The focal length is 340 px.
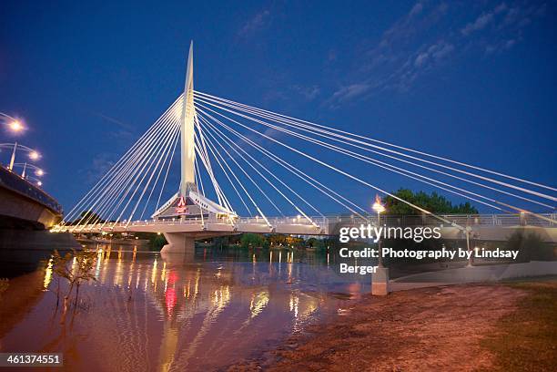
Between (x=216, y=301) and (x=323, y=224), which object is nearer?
(x=216, y=301)

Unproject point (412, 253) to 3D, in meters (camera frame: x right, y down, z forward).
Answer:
(16.31, 8.13, 41.47)

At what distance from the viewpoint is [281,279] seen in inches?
1211

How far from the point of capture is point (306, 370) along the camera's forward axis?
7531 mm

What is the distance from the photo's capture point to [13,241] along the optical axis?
178 ft

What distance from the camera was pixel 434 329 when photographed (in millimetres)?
9492

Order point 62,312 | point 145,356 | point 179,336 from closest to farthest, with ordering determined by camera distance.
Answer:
point 145,356
point 179,336
point 62,312

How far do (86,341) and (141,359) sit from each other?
2470mm

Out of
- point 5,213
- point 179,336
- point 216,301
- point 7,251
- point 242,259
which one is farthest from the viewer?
point 242,259

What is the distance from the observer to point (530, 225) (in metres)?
23.2

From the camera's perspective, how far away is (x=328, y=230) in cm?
3419

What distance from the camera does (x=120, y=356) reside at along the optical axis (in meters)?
8.62

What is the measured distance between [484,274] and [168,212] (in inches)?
2431

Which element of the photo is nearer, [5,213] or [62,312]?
[62,312]

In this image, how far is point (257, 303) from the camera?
17.8 m

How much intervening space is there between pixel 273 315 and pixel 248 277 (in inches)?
685

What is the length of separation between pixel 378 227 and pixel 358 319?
5.97 meters

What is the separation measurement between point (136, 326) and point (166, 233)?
1990 inches

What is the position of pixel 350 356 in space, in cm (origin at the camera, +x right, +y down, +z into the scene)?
(174, 408, 820)

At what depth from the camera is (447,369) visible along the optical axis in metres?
6.41

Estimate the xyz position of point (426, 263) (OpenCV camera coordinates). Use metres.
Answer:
(19.15, 10.07, 44.19)

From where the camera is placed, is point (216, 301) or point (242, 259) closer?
point (216, 301)

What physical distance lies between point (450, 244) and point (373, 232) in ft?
53.6
